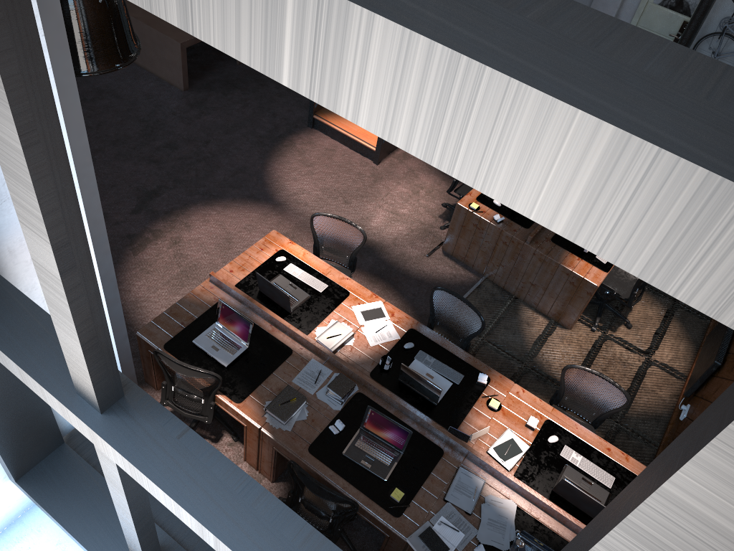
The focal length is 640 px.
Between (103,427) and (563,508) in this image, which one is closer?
(103,427)

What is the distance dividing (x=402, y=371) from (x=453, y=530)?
4.13 feet

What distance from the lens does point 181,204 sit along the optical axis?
24.4 feet

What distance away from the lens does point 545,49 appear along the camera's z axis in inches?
11.4

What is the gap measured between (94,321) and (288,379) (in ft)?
14.3

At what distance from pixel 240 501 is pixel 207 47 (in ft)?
32.8

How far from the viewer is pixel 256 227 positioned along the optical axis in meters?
7.39

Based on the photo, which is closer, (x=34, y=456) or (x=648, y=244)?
(x=648, y=244)

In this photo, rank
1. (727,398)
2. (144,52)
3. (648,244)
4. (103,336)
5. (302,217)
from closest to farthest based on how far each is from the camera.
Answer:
(648,244), (727,398), (103,336), (302,217), (144,52)

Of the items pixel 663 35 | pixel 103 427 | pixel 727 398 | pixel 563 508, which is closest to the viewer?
pixel 727 398

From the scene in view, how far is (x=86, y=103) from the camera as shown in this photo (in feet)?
27.8

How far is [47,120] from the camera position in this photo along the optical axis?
661 millimetres

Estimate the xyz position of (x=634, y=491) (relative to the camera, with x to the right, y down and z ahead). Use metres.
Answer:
(0.19, 0.15, 0.44)

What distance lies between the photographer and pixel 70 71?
1.75 metres

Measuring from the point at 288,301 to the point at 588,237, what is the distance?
17.3 feet

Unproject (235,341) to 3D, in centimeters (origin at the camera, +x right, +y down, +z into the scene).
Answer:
(-110, 55, 530)

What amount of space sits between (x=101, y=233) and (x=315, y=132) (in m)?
6.90

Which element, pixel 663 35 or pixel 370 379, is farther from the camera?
pixel 663 35

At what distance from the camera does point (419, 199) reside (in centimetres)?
816

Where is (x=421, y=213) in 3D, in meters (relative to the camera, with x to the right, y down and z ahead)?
(0.69, -0.78, 7.99)

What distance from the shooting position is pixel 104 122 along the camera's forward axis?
27.1 ft

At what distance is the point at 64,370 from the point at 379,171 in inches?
297

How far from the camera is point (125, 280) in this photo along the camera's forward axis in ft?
21.5
